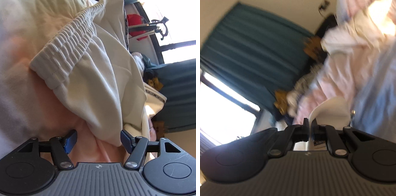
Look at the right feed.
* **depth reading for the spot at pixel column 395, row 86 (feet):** 0.6
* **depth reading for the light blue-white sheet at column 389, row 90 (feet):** 0.6
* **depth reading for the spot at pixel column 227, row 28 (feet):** 4.6
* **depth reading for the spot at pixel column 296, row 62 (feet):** 5.6
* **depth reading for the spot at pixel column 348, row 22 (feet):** 1.3
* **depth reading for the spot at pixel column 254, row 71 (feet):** 5.0
